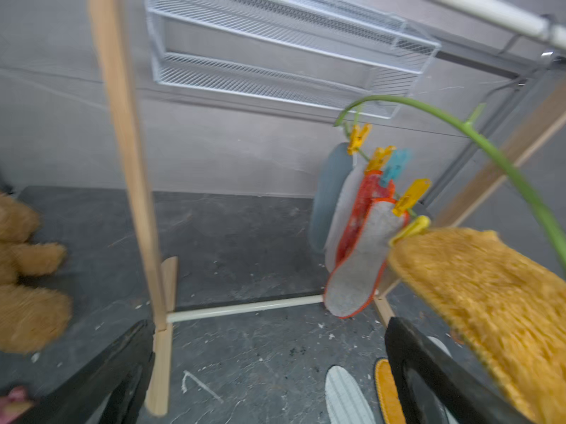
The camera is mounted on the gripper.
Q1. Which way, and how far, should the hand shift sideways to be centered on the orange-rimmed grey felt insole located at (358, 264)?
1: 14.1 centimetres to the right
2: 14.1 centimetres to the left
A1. 1

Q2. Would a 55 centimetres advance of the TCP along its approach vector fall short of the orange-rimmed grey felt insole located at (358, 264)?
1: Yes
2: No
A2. 2

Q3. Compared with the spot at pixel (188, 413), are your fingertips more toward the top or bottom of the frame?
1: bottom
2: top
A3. 2

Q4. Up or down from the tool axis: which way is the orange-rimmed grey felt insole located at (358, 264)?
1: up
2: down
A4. 2

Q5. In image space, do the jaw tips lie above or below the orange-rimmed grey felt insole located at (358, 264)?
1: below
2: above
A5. 1

